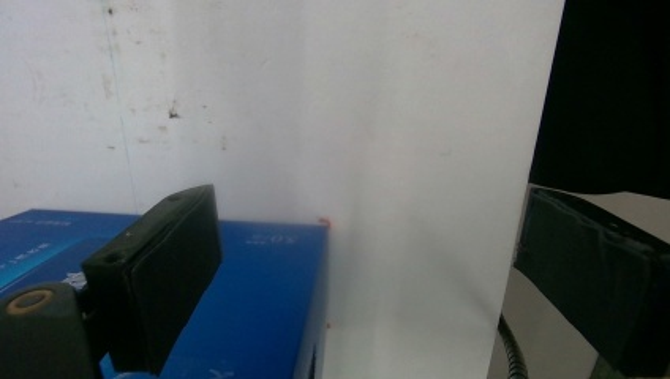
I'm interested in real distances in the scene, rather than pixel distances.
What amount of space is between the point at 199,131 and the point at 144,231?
0.188 m

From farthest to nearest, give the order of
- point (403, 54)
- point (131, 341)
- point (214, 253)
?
1. point (403, 54)
2. point (214, 253)
3. point (131, 341)

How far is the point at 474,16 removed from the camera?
21.2 centimetres

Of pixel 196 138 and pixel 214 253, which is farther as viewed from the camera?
pixel 196 138

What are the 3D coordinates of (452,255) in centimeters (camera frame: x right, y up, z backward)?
(9.1, -5.0, -26.0)

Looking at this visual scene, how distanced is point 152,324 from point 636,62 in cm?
40.7

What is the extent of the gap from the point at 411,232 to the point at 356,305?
0.077m

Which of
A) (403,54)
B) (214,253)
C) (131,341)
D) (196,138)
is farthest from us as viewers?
(196,138)

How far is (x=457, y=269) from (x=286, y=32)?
0.211 metres

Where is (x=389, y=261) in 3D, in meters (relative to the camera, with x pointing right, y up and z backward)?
(0.043, -0.056, -0.265)

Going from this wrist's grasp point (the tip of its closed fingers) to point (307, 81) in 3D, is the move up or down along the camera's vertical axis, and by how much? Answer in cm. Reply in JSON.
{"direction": "up", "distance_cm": 7.9}

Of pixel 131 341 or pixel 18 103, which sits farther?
pixel 18 103

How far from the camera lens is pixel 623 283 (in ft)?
0.214

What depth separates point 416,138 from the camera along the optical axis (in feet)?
0.775

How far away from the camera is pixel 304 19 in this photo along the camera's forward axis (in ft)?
0.719

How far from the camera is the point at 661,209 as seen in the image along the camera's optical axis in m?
0.858

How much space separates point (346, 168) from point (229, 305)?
0.122 metres

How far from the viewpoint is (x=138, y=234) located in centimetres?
7.2

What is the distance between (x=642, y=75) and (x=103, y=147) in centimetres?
45.4

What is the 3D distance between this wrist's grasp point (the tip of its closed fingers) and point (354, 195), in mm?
139

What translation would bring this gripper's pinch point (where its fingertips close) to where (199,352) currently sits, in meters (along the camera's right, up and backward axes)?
(-0.066, -0.061, -0.027)

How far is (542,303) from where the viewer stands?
3.270 feet

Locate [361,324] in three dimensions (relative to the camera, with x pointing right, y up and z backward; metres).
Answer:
(0.023, -0.113, -0.284)

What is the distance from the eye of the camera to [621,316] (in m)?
0.066

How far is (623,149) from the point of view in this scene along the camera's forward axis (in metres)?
0.329

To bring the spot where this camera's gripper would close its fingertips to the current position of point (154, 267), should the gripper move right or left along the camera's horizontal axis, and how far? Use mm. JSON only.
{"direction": "left", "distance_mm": 47}
